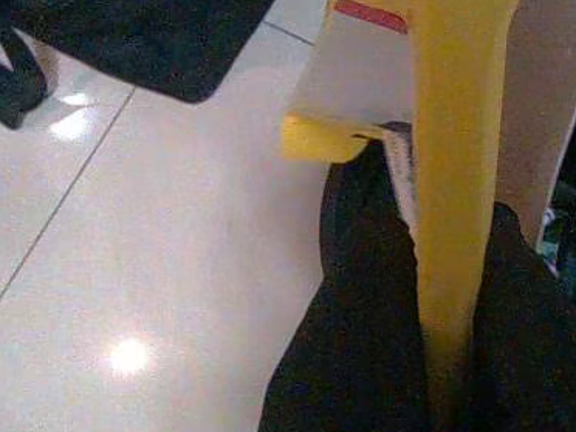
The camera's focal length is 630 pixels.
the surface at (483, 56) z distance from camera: 2.4 inches
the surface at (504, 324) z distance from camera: 2.5 inches
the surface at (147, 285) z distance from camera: 26.2 inches
